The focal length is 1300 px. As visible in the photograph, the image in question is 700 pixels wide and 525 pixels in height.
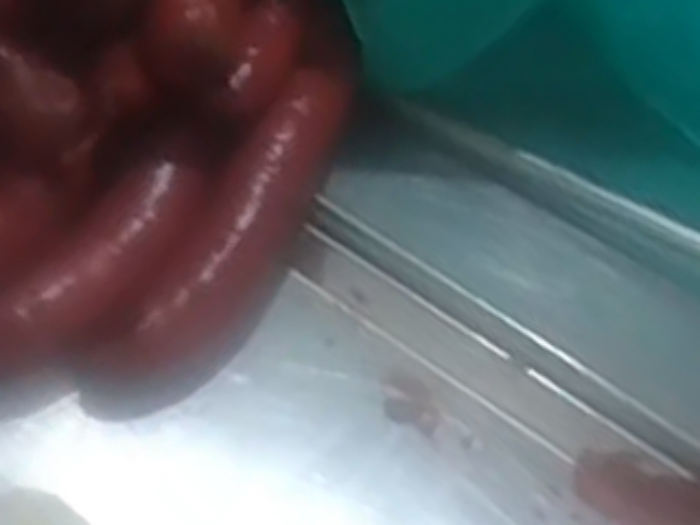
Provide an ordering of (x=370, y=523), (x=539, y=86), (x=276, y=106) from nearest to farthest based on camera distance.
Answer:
(x=370, y=523)
(x=276, y=106)
(x=539, y=86)

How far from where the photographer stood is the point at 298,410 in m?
0.529

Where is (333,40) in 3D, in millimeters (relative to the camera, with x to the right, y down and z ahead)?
(-8, -101, 595)

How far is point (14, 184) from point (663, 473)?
0.273 metres

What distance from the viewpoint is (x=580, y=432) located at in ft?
1.742

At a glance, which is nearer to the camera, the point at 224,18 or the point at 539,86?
the point at 224,18

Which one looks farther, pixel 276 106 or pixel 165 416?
pixel 276 106

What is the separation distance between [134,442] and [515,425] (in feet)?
0.487

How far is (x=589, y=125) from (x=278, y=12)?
15.2cm

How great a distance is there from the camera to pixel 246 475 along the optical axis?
51.0cm

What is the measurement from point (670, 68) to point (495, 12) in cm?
8.3

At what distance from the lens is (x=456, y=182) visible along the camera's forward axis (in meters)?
0.615

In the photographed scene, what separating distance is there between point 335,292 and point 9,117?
15.8 cm

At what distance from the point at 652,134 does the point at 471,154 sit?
0.262ft

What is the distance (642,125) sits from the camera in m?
0.620

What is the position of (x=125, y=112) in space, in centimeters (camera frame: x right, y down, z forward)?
(-8.9, -6.0, 51.4)

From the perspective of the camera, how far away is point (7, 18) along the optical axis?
0.496m

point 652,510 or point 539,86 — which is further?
point 539,86

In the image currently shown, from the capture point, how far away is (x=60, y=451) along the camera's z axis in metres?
0.491

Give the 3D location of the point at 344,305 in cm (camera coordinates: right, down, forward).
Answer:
(-0.3, 1.8, 56.0)

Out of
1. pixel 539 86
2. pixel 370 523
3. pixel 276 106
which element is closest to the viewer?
pixel 370 523

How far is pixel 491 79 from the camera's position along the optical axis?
0.613 metres

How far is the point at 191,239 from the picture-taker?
20.80 inches
